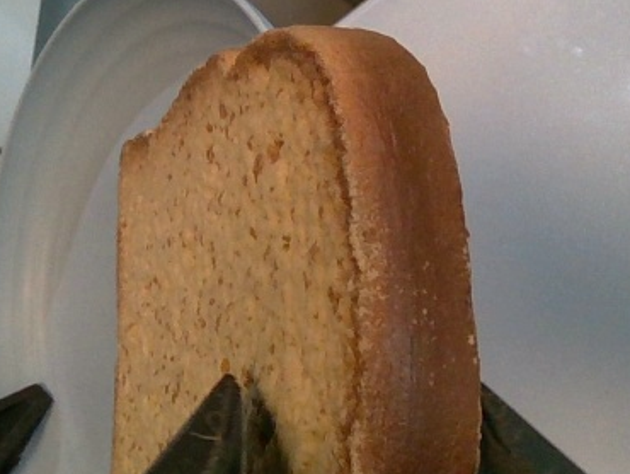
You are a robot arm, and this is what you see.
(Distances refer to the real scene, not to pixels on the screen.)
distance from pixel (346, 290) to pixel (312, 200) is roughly 0.016 metres
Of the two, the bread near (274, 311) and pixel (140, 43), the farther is pixel (140, 43).
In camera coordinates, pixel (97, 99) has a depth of 0.241 metres.
